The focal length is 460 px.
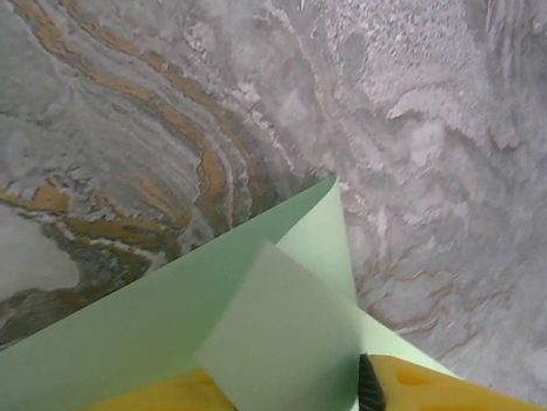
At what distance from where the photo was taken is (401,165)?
149 millimetres

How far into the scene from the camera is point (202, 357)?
67 mm

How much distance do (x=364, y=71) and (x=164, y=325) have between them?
3.40 inches

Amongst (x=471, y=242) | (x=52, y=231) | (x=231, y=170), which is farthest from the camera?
(x=471, y=242)

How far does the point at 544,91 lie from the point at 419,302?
0.156m

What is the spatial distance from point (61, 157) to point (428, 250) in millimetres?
132

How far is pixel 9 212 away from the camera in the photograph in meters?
0.072

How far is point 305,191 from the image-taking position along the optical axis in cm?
11.7

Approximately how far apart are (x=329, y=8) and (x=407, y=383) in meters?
0.090

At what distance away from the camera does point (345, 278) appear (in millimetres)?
132

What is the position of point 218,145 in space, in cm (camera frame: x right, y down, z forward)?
(-1.1, -1.2, 9.7)

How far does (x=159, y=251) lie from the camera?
3.55 inches

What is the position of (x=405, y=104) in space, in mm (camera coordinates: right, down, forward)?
(42, -32, 146)

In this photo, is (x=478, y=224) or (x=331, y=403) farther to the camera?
(x=478, y=224)

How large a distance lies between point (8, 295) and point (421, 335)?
0.144 m

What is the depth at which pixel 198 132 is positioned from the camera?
9.3 cm

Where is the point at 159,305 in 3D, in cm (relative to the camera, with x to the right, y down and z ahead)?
(-2.1, 1.9, 8.7)

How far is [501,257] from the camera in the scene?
8.86 inches

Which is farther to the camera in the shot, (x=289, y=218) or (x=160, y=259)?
(x=289, y=218)

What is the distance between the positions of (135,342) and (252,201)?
0.126 ft

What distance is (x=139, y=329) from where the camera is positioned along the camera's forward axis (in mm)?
85

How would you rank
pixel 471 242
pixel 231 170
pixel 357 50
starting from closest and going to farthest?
pixel 231 170 → pixel 357 50 → pixel 471 242

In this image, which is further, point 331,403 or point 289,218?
point 289,218
